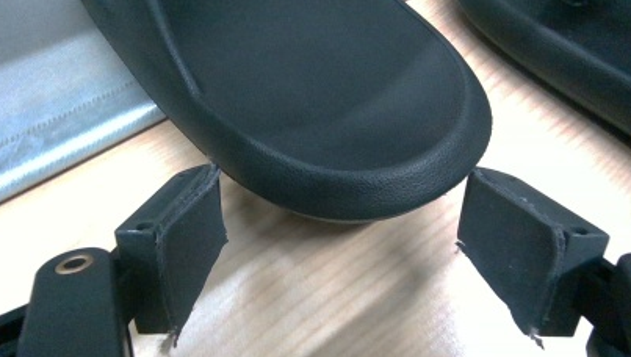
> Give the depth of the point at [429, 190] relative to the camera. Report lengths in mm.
Roughly 85 millimetres
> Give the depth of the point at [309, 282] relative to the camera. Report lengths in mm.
Roughly 114 millimetres
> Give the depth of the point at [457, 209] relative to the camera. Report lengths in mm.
Roughly 126 millimetres
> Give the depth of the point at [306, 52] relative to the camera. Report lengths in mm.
Roughly 116 millimetres
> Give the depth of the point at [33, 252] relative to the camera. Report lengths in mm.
Roughly 122 millimetres
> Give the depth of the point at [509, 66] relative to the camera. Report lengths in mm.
Roughly 162 millimetres
